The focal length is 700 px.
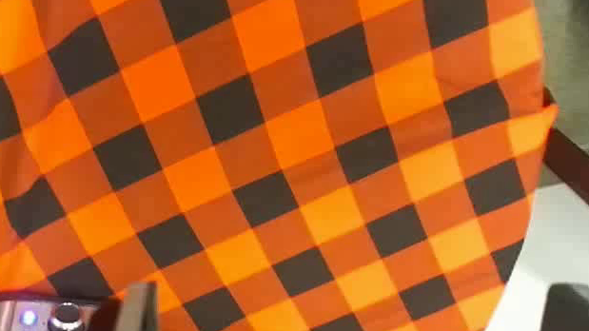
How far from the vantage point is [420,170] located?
0.534 m

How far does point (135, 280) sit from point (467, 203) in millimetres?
265

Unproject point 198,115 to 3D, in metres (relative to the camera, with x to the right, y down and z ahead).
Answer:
(-0.066, -0.034, 0.479)

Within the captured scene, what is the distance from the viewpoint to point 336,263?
562mm

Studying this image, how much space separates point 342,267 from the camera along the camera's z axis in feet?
1.855

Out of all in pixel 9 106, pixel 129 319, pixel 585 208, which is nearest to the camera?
pixel 129 319

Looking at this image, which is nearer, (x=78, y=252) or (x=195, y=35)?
(x=195, y=35)

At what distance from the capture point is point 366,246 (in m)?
0.559

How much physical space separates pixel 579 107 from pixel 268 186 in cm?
98.8

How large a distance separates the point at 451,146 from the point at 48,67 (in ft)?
0.951

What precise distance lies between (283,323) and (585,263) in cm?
72.1

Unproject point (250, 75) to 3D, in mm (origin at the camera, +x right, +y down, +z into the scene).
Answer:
(-30, -60, 474)

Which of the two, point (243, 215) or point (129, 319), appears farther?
point (243, 215)

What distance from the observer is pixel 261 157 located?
0.504 metres

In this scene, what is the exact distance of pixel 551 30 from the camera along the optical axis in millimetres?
1261

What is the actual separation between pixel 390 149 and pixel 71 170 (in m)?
0.230

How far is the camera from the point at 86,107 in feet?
1.511

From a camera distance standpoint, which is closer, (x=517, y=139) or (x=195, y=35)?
(x=195, y=35)

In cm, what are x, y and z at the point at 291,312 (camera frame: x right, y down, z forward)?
(-0.3, 12.3, 57.7)

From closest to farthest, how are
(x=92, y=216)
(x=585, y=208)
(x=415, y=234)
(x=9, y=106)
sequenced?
(x=9, y=106), (x=92, y=216), (x=415, y=234), (x=585, y=208)

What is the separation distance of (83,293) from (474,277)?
321 mm

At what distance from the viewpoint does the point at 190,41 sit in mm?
454

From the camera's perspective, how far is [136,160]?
486 millimetres
